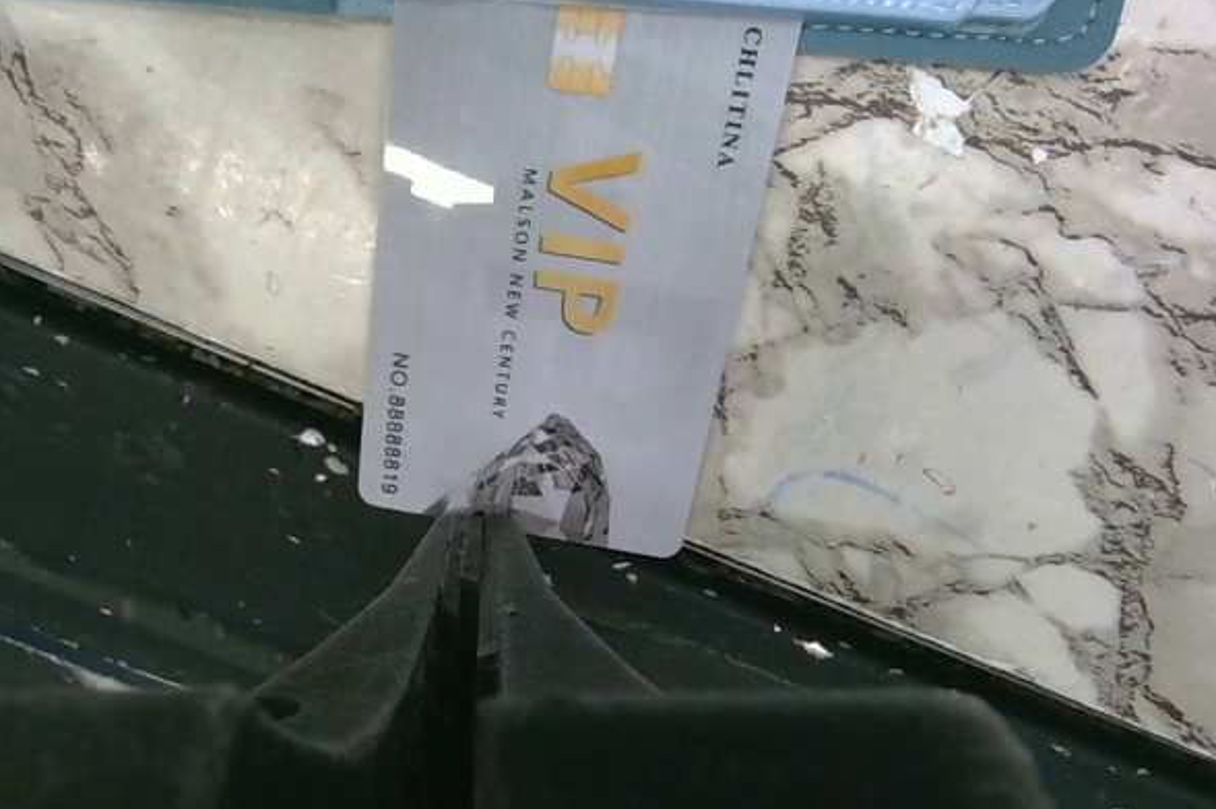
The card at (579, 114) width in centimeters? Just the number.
5.5

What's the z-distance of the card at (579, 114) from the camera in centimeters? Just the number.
12.5

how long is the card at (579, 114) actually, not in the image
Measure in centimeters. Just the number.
8.0

